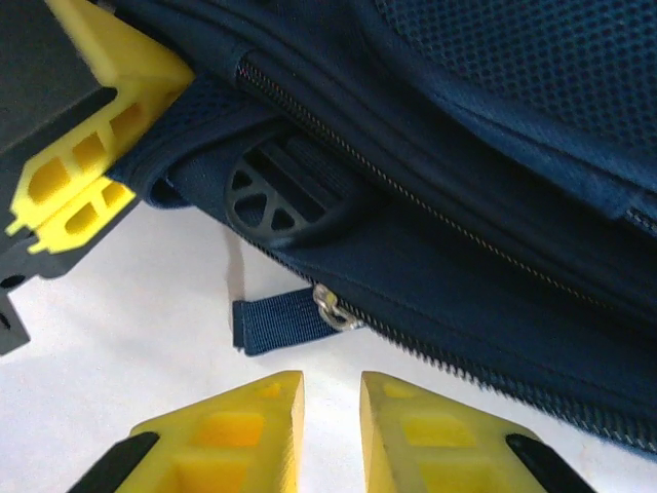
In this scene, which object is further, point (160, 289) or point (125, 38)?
point (160, 289)

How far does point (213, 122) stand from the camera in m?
0.11

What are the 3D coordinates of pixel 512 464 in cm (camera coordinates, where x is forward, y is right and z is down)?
(5.6, 2.6, 3.1)

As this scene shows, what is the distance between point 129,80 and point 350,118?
2.04 inches

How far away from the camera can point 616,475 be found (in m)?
0.15

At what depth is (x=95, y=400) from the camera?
0.27 metres

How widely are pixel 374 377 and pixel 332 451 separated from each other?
0.13m

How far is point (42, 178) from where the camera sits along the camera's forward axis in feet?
0.29

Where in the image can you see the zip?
(441, 221)

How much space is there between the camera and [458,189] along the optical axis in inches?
3.30

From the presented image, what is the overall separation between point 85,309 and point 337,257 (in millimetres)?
243

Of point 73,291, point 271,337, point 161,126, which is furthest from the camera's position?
point 73,291

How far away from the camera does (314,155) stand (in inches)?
3.92

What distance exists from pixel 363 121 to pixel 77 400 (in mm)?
288

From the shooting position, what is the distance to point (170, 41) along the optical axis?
0.377 ft

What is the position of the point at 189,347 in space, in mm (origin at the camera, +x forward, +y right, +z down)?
(234, -80, 59)

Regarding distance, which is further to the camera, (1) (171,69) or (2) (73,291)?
(2) (73,291)

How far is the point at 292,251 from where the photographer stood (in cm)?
9.7
